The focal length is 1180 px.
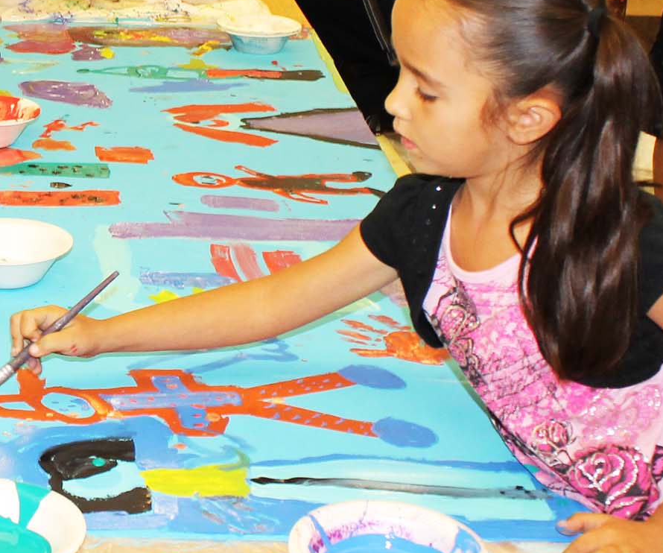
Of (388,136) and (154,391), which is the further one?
(388,136)

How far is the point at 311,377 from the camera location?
1.46m

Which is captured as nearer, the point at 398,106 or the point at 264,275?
the point at 398,106

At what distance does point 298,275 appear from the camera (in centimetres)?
149

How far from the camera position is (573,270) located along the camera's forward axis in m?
1.25

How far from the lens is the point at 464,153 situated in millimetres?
1281

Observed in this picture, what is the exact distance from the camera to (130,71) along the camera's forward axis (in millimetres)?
2601

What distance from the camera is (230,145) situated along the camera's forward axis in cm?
222

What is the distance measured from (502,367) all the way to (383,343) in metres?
0.24

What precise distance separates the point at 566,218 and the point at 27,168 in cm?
110

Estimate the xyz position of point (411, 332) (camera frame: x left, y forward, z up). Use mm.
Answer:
(-108, 1599, -75)

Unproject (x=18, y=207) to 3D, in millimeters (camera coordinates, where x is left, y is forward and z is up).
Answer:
(497, 1866, 110)

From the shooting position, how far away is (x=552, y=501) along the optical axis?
1235 millimetres

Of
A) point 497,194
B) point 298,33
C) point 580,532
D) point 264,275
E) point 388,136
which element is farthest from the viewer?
point 388,136

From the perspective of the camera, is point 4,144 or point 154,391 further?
point 4,144

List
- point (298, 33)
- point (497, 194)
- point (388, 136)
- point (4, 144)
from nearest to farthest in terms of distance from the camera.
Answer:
point (497, 194) → point (4, 144) → point (298, 33) → point (388, 136)

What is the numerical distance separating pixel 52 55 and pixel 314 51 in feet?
2.03

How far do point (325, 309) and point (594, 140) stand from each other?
1.39 ft

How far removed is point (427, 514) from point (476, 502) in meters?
0.14

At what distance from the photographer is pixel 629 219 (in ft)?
4.08

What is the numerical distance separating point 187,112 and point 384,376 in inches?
41.9

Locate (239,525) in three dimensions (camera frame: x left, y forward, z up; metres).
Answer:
(0.09, 1.15, -0.24)

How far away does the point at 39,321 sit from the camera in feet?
4.58
